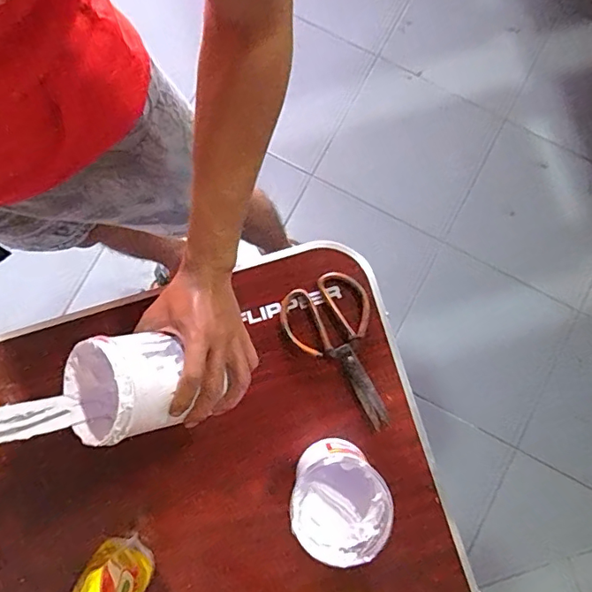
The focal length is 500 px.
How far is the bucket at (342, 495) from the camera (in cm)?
54.0
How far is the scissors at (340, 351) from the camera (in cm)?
63.7
